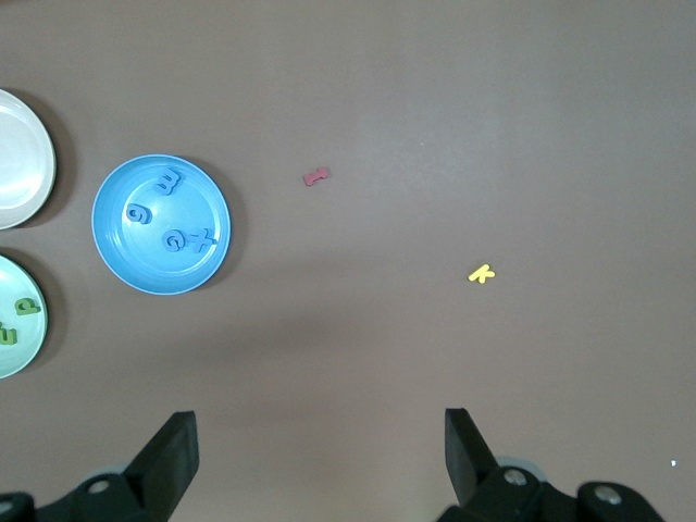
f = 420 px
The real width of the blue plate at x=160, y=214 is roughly 194 millimetres.
